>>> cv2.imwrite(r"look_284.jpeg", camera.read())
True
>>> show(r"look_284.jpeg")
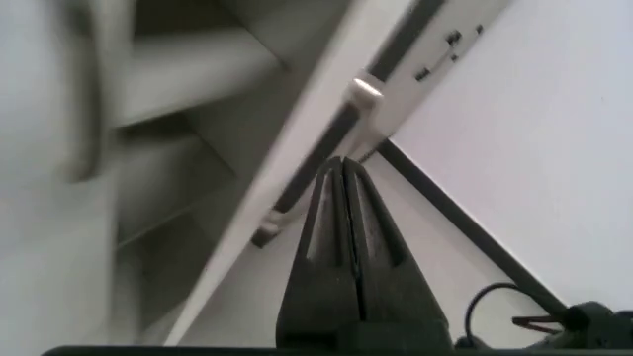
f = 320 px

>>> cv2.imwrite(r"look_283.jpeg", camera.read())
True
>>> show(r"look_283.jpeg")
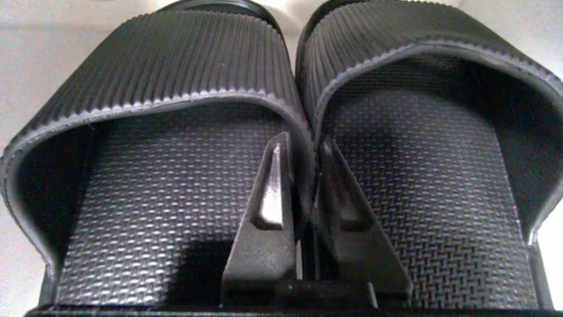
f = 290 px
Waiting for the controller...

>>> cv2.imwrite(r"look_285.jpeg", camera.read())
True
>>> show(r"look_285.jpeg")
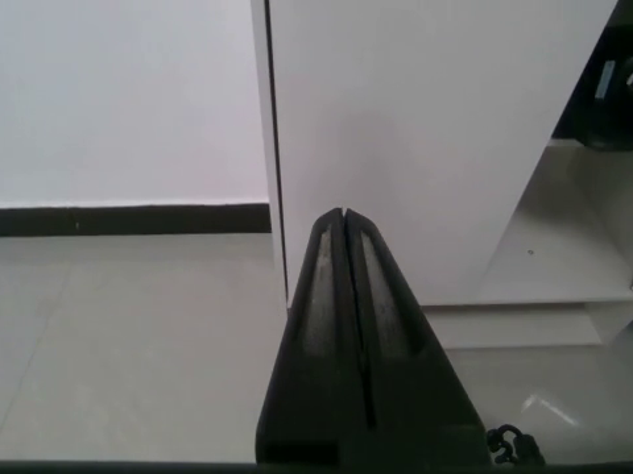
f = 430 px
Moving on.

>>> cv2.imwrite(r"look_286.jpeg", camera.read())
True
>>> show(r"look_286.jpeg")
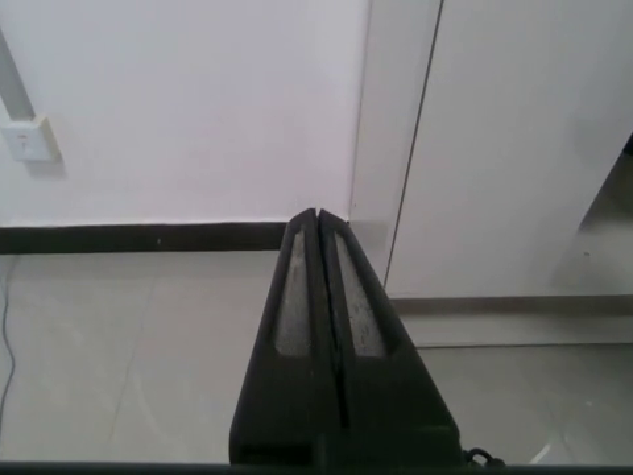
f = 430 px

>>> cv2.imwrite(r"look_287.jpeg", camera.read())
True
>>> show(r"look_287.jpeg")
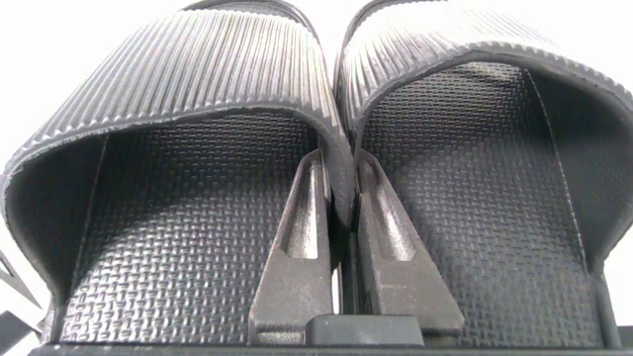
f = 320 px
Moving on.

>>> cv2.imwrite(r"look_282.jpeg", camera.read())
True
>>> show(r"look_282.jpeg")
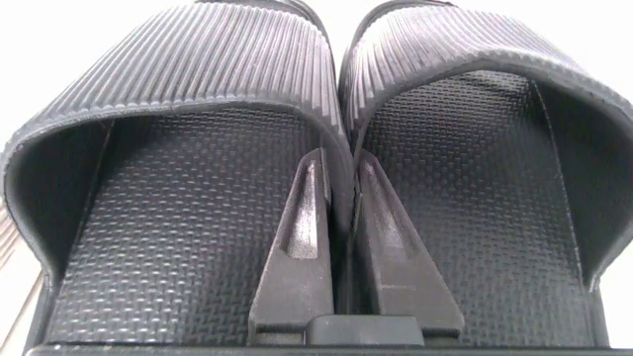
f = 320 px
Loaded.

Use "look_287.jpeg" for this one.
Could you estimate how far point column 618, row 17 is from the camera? 31.8 cm
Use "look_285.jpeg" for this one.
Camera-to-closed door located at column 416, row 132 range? 31.4 cm
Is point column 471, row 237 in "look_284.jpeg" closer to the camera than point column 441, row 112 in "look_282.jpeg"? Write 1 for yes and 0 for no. 0
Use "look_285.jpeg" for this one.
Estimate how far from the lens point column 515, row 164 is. 34.0 cm
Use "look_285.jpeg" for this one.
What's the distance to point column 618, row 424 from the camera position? 52.0 cm
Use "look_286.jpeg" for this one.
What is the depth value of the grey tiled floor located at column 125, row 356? 60.1 cm
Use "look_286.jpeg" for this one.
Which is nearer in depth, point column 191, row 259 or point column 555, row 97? Point column 555, row 97
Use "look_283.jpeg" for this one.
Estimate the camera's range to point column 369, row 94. 16.1 cm
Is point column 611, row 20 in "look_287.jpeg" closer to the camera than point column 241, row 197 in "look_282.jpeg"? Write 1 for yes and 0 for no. 0
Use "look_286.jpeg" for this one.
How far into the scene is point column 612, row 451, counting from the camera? 56.4 cm
